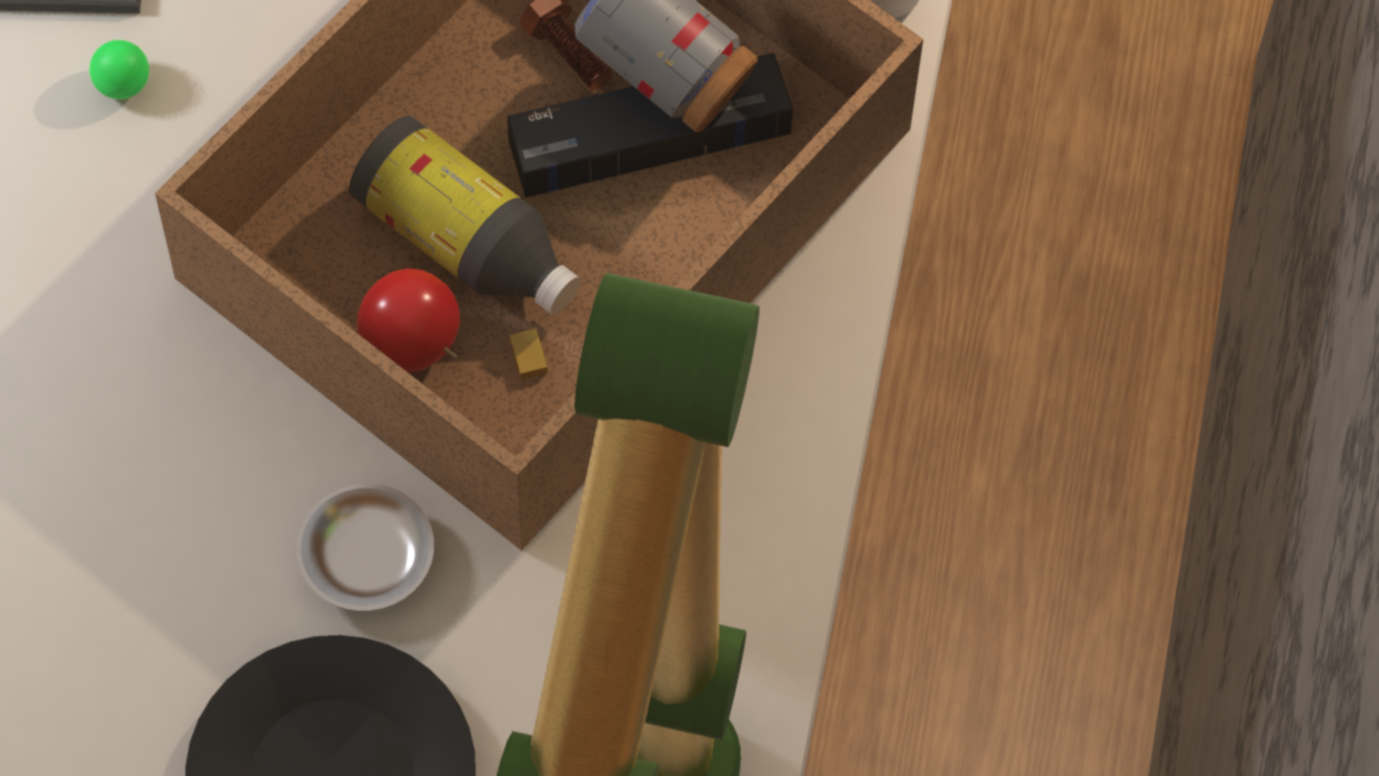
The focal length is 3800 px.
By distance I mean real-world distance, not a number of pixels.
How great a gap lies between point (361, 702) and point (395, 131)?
1.234ft

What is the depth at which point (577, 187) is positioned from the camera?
99.32 inches

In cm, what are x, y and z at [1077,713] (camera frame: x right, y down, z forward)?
(34.4, 28.9, 337.2)

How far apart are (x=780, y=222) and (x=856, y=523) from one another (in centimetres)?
104.2

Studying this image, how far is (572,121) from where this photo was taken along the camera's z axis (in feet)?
8.212

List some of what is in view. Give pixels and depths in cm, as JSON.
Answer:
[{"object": "bowl", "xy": [364, 547], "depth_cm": 241.0}, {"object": "block", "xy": [528, 354], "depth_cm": 245.9}]

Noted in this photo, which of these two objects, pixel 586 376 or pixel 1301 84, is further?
pixel 1301 84

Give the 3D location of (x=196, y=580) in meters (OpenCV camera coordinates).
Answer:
(-0.312, 0.122, 2.402)

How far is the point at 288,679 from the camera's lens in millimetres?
2364

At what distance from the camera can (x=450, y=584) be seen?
2.404 meters

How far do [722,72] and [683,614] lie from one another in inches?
21.74

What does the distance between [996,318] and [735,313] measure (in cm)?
186.9

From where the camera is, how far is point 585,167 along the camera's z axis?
2504 millimetres

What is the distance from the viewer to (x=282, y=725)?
2.358 m

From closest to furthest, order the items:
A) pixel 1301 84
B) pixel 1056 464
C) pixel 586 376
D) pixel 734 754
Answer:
pixel 586 376
pixel 734 754
pixel 1301 84
pixel 1056 464

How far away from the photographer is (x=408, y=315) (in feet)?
7.903

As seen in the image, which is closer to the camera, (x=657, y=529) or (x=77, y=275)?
(x=657, y=529)

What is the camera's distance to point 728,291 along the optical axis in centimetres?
243.4
